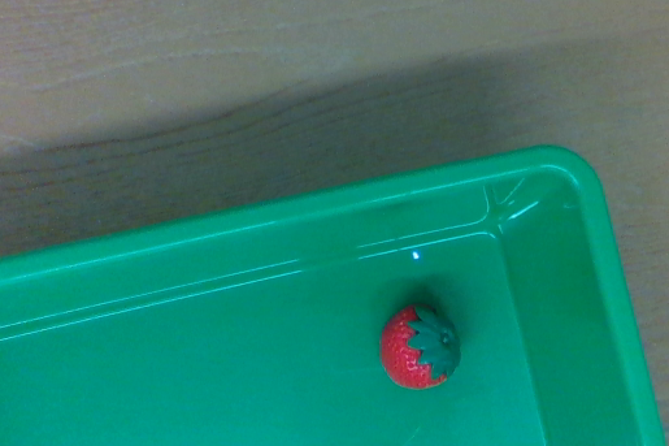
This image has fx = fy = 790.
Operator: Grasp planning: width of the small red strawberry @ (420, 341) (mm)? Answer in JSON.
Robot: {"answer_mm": 43}
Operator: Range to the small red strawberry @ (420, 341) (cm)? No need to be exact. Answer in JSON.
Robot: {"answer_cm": 42}
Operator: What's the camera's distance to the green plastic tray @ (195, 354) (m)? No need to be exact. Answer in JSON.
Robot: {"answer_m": 0.46}
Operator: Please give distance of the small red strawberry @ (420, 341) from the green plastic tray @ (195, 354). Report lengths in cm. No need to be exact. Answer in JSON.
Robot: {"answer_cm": 13}
